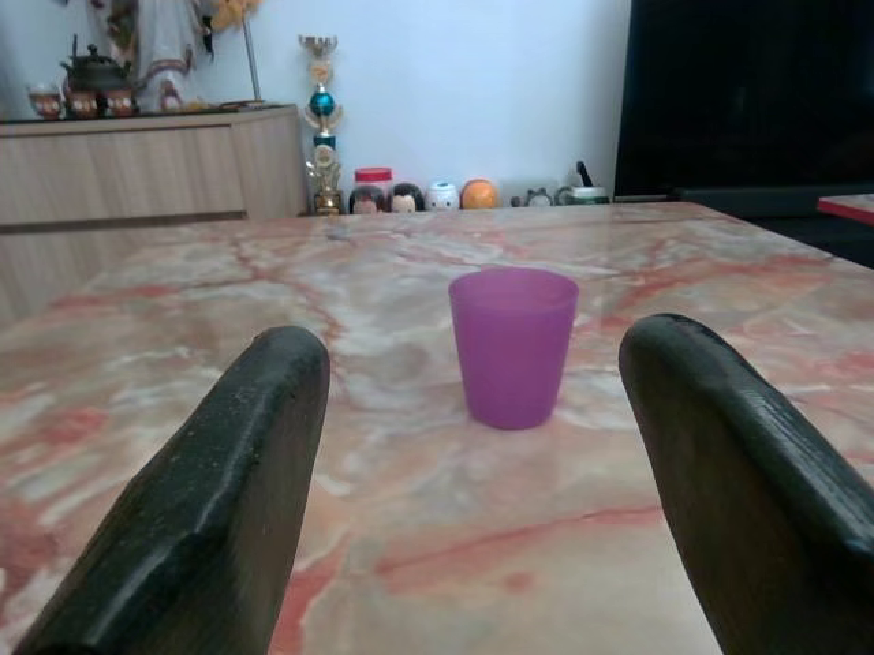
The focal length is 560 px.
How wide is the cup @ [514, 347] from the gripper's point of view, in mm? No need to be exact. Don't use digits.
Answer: sixty-one millimetres
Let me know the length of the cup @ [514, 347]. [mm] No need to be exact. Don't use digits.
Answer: one hundred millimetres
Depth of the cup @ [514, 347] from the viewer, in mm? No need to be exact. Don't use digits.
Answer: two hundred ninety-four millimetres
